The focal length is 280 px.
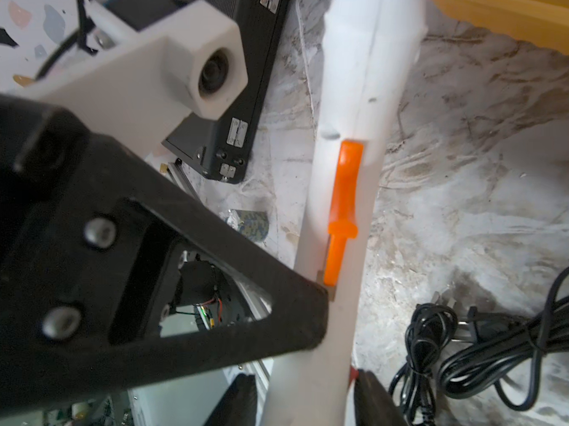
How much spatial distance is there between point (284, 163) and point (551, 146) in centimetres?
25.7

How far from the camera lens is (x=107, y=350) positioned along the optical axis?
0.223ft

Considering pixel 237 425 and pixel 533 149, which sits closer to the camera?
pixel 237 425

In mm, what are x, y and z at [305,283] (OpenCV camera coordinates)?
(6, 19, 79)

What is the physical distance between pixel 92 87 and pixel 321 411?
11.7 cm

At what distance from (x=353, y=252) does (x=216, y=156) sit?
329mm

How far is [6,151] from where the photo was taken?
69 millimetres

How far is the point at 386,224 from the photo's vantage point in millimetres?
250

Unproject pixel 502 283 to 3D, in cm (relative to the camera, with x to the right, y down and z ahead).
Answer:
(14.9, 4.5, 18.1)

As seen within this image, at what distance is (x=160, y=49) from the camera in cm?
11.1

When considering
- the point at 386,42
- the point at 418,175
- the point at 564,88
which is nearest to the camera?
the point at 386,42

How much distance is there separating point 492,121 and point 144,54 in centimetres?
21.6

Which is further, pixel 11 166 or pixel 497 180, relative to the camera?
pixel 497 180

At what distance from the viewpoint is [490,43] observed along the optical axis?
19.9 cm

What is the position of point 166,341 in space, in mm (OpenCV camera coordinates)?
(-29, 30, 71)

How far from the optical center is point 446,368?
178 mm

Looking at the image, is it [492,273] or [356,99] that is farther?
[492,273]

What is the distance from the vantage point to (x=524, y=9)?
0.14 m

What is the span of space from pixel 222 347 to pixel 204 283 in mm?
380

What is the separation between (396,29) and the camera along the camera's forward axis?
6.4 centimetres

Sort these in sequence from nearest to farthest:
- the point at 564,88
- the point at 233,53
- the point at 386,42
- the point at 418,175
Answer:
the point at 386,42 < the point at 233,53 < the point at 564,88 < the point at 418,175

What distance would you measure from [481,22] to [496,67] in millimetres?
31

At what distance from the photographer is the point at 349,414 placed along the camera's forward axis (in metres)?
0.26
